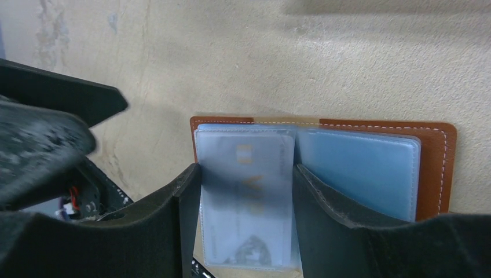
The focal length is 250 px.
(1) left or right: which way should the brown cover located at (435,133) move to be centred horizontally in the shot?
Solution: Left.
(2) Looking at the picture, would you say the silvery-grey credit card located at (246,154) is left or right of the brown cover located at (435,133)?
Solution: Left.
